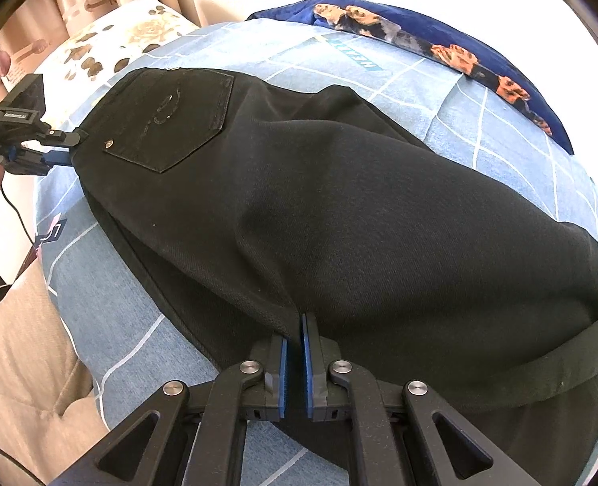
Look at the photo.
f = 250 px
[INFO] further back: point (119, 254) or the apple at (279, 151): Not in frame
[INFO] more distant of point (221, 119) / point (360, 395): Point (221, 119)
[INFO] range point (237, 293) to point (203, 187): 0.08 m
